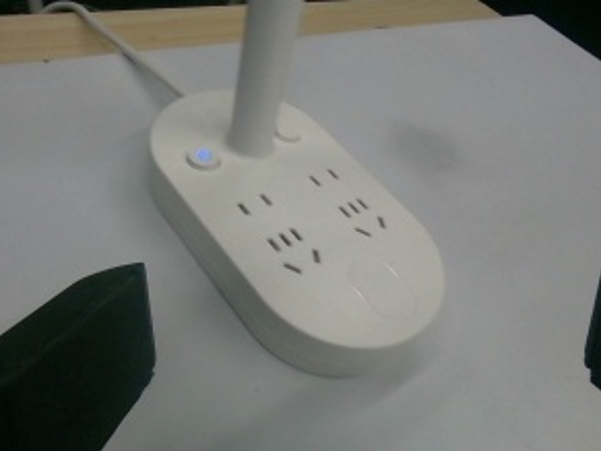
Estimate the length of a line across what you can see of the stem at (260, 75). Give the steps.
True span ≈ 2.0 cm
Opposite edges: (241, 71), (285, 80)
Span in pixels = √((285 − 241)² + (80 − 71)²) = 45 px
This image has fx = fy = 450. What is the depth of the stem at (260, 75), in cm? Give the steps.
Distance = focal length × true span ÷ span in pixels = 450 × 2.0 ÷ 45 = 20.0 cm
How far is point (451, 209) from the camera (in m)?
0.294
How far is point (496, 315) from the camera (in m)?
0.247
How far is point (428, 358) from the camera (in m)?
0.217
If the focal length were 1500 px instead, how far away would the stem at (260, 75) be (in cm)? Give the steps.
Distance = focal length × true span ÷ span in pixels = 1500 × 2.0 ÷ 45 = 66.7 cm
